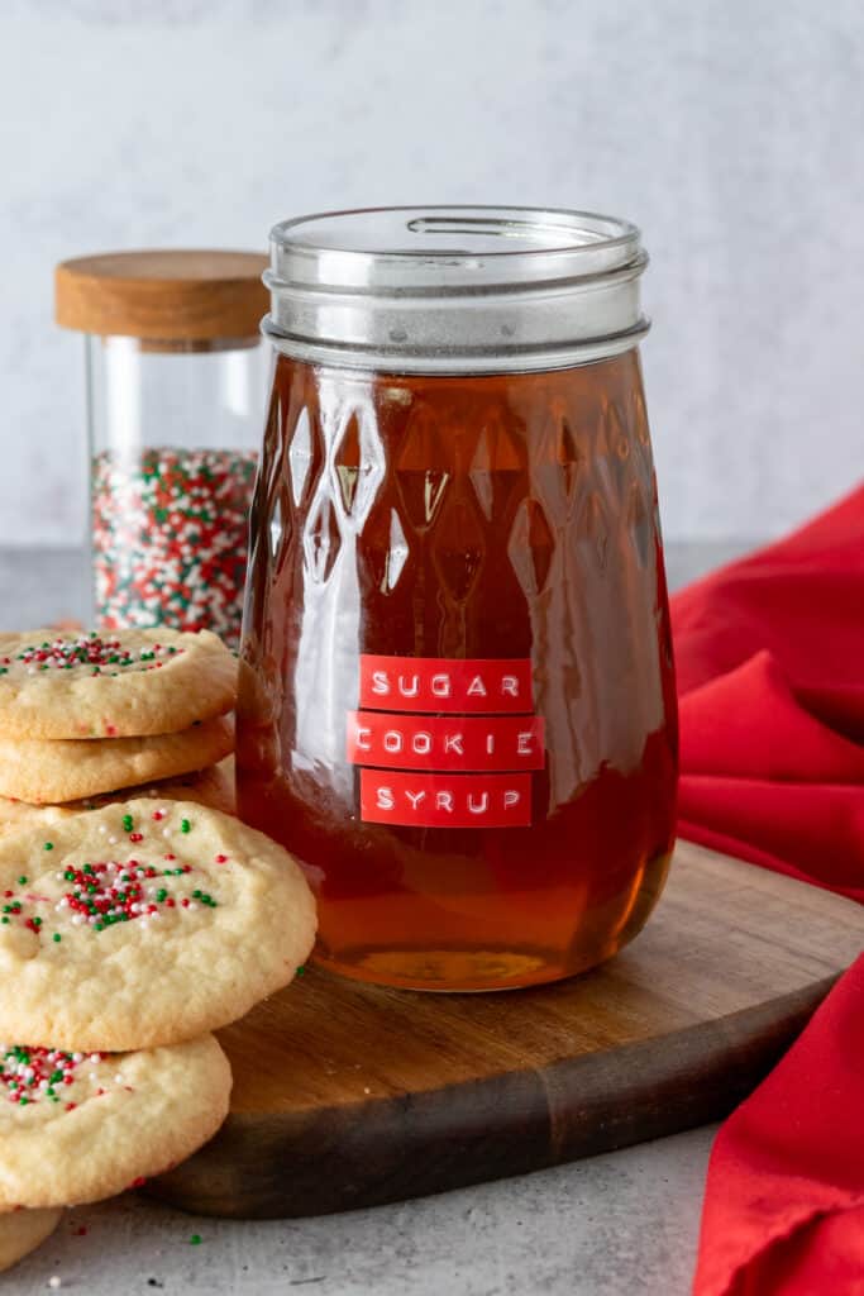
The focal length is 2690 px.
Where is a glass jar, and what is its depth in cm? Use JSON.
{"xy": [457, 596], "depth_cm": 41.8}
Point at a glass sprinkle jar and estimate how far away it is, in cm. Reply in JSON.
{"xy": [168, 429], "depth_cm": 67.7}
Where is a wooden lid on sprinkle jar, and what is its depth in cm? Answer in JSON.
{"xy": [163, 298], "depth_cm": 63.8}
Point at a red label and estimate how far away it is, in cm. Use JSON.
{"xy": [445, 743], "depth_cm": 42.0}
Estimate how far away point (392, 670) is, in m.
0.421
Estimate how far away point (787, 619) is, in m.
0.620
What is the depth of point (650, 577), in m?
0.443
